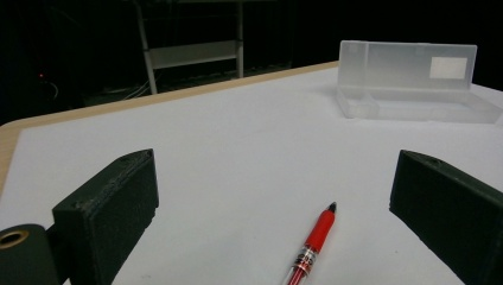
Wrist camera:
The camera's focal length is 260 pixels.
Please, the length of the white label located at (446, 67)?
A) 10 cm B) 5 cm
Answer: B
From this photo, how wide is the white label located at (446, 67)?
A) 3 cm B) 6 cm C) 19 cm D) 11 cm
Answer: A
